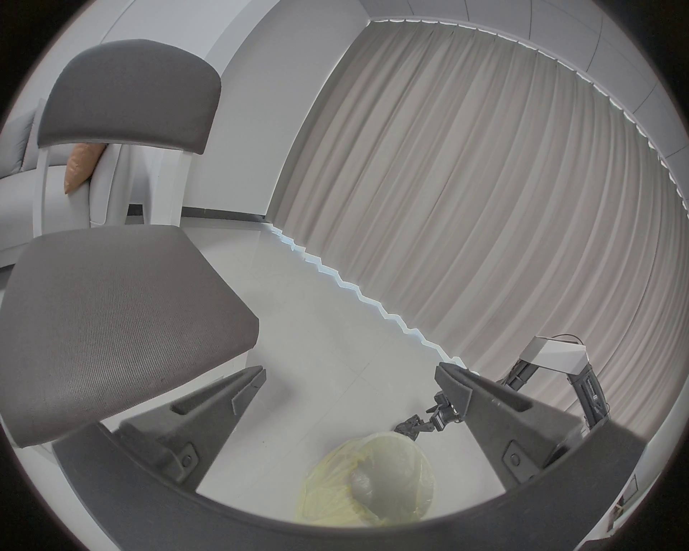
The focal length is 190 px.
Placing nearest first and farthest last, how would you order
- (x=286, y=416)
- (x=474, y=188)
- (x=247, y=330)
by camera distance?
(x=247, y=330), (x=286, y=416), (x=474, y=188)

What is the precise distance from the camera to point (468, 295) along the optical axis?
1101mm

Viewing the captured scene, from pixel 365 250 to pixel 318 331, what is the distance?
30.58 inches

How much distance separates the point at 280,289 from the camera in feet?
3.578

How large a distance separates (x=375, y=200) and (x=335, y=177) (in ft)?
1.422

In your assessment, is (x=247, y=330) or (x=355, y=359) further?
(x=355, y=359)

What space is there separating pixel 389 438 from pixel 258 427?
370 mm

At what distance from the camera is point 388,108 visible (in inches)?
47.09

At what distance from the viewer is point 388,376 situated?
0.842 m

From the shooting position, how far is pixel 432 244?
3.888ft

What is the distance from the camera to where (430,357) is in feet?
3.769

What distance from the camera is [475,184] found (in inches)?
39.90

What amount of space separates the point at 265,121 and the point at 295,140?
40.6 centimetres

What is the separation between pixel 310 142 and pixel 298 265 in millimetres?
1228

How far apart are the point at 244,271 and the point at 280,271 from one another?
0.265m

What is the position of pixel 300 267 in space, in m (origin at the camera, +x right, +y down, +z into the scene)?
(-0.361, -0.080, 1.484)

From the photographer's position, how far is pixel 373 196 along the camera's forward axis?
4.645 feet

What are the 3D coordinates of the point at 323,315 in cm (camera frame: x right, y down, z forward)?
(-12.3, 22.4, 106.3)

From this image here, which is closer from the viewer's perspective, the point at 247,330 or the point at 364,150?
the point at 247,330

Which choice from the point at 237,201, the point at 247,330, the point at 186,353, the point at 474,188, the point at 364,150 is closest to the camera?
the point at 186,353

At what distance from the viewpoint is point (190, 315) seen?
175 mm

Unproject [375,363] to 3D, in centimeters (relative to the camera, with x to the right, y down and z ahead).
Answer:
(15.5, 44.1, 89.0)

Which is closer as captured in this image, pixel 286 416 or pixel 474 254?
pixel 286 416
